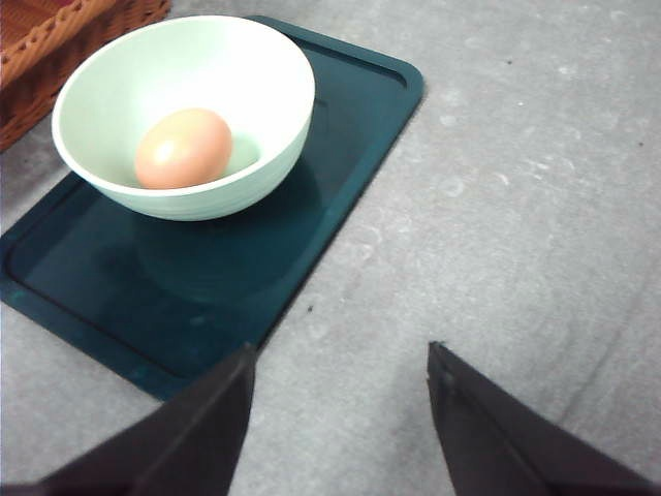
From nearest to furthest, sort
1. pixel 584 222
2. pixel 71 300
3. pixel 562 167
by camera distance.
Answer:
pixel 71 300
pixel 584 222
pixel 562 167

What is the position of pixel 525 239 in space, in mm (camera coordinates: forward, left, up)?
(266, -105, 4)

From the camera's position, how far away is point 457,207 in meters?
0.277

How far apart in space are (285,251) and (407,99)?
5.44 inches

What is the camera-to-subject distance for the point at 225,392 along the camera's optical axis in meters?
0.098

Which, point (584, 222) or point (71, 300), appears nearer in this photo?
point (71, 300)

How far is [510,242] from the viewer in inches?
10.42

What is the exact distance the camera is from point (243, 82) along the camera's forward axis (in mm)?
287

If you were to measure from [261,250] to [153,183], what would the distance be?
66 millimetres

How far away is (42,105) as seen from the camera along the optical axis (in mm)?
308

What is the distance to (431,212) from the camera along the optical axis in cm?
27.6

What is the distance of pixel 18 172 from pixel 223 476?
28.0 cm

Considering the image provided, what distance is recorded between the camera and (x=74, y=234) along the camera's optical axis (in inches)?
10.52

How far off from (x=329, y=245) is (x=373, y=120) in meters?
0.098

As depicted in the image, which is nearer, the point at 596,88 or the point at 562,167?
the point at 562,167

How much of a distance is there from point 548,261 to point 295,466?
169 millimetres

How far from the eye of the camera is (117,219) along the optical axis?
0.272 metres

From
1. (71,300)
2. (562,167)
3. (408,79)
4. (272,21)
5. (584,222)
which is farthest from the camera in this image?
(272,21)

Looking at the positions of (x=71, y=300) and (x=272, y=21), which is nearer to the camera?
(x=71, y=300)

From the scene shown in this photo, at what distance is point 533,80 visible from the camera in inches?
13.09

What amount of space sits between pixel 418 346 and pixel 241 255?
0.107 m

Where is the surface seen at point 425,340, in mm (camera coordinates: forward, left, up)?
(236, -43, -47)

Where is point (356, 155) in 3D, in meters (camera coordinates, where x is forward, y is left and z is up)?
(0.294, -0.011, 0.058)
